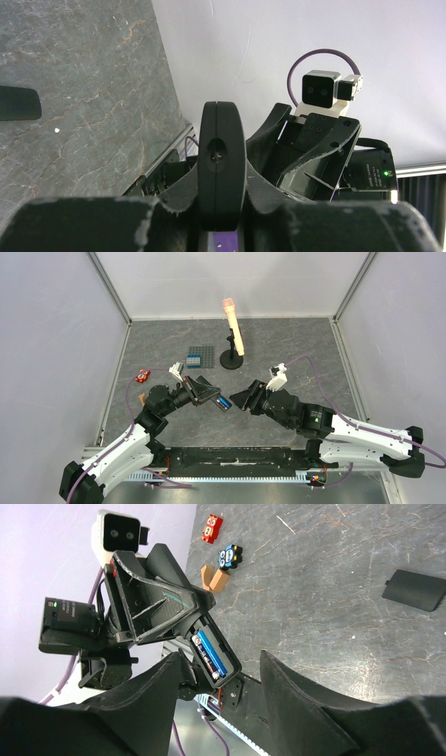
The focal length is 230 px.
lens-to-blue battery at pixel (x=209, y=653) distance - 19.2 centimeters
the spot at (x=154, y=580) observed depth - 21.0 centimeters
range the spot at (x=291, y=678) to the blue battery at pixel (x=209, y=653) - 10.4 centimeters
camera-nearest of the spot at (x=91, y=703) and the spot at (x=196, y=623) - the spot at (x=91, y=703)
